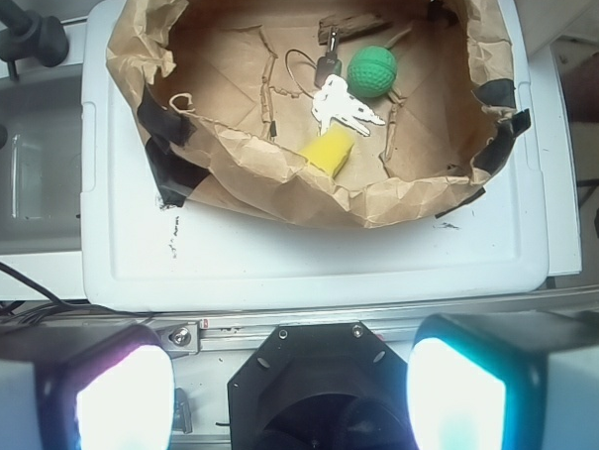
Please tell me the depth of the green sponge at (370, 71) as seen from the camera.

26.4 centimeters

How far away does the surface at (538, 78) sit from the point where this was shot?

30.8 centimeters

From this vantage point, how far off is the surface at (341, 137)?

27.1 centimeters

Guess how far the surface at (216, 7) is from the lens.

28.0 centimeters

